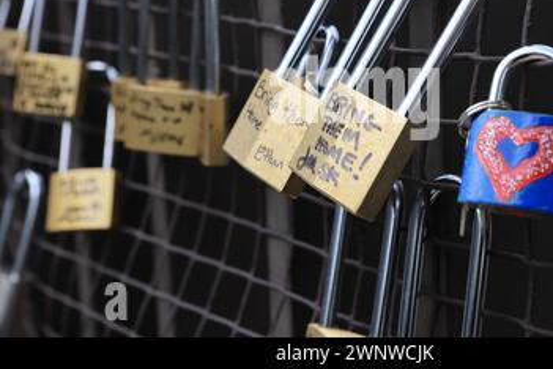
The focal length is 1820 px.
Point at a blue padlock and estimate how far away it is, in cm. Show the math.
Pixel: (520, 145)
Opposite edges: (511, 208), (536, 44)
Span in the image = √((536 − 511)² + (208 − 44)²) = 166 px
True span ≈ 6.0 cm
Distance from the camera = focal length × true span ÷ span in the image = 1820 × 6.0 ÷ 166 = 65.8 cm
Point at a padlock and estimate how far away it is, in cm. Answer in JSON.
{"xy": [372, 126], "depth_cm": 68.0}
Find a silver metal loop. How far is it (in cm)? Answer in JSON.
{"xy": [451, 24], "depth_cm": 69.4}
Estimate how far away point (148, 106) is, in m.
0.878
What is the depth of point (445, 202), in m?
0.755
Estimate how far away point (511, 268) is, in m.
0.759
